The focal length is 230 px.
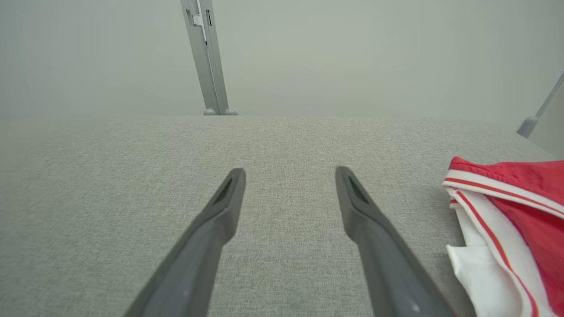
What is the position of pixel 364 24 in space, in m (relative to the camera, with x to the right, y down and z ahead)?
(0.200, -0.328, 0.548)

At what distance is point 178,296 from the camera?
2.25 inches

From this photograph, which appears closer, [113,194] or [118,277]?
[118,277]

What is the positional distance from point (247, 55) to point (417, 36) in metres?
0.434

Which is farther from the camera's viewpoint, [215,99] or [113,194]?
[215,99]

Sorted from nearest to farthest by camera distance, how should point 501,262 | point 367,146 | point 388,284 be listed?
point 388,284, point 501,262, point 367,146

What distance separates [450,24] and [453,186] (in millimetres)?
554

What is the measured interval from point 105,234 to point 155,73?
23.49 inches

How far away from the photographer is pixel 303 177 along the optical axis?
0.251 m

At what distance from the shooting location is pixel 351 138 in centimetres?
32.3

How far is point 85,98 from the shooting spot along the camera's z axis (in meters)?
0.713

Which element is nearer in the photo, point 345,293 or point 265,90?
point 345,293

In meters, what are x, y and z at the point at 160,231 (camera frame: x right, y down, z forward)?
(-0.105, 0.063, 0.196)

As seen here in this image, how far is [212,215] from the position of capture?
0.264 ft

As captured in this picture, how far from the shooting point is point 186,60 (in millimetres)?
627

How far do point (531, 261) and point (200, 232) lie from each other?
0.664 feet

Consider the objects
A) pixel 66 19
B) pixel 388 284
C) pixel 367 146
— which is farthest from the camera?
pixel 66 19

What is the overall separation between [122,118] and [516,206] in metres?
0.526

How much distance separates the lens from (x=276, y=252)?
0.182 metres

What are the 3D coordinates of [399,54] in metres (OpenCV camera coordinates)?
(0.305, -0.272, 0.587)

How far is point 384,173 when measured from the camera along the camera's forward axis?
257mm

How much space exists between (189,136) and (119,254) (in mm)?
184

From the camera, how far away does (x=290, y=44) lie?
1.919 feet
